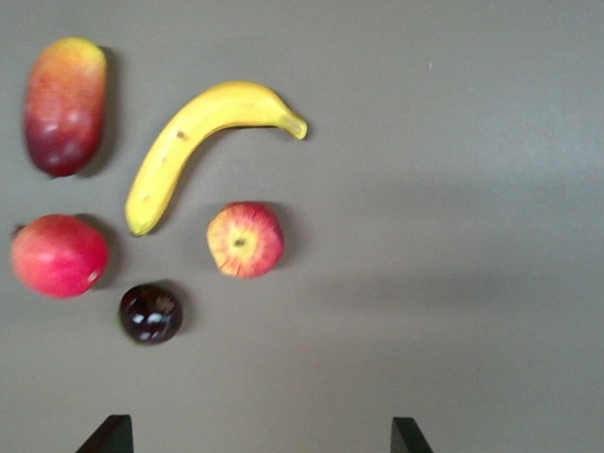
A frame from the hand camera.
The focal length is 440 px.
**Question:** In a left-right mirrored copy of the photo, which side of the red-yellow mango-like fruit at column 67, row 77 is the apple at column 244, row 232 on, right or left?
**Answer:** Left.

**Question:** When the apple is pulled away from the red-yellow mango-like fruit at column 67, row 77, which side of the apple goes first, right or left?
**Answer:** Right.

